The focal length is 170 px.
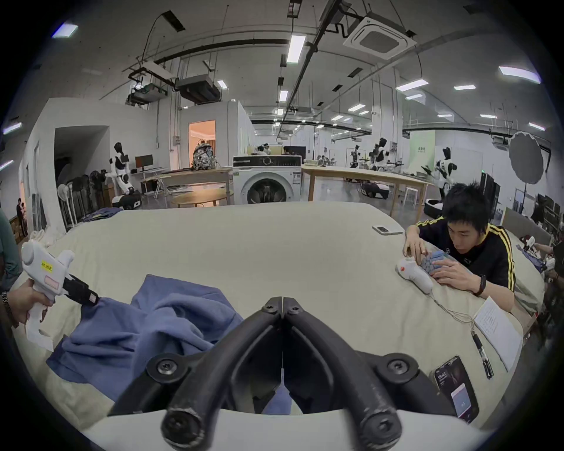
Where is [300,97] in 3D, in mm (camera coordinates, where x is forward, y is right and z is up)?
(5698, 782, 5422)

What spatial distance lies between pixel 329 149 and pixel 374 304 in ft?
24.19

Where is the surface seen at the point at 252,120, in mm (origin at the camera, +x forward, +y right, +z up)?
(6394, -1314, 4647)

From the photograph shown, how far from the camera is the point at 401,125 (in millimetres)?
4531

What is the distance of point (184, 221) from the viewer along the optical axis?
69.5cm

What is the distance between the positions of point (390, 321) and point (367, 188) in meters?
4.18

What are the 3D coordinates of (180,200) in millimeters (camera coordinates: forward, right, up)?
(1573, -1093, 273)

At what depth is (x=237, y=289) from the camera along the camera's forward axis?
1.131 feet

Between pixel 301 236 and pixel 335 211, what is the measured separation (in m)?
0.35

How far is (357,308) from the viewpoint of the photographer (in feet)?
0.95

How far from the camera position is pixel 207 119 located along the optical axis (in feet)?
16.30

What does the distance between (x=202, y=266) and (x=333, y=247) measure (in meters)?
0.39

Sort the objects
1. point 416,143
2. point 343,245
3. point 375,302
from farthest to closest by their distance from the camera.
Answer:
1. point 416,143
2. point 343,245
3. point 375,302

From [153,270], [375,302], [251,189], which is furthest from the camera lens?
[251,189]

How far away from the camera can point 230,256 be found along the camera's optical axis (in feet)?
1.51

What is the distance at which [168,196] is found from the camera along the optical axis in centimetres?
163.1

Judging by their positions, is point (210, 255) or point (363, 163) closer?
point (210, 255)

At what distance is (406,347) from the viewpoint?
7.27 inches

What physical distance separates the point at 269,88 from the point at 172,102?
3727 millimetres

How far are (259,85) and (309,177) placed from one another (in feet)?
20.74

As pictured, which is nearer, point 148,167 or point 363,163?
point 148,167

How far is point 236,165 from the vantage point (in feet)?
4.31

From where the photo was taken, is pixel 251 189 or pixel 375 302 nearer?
pixel 375 302
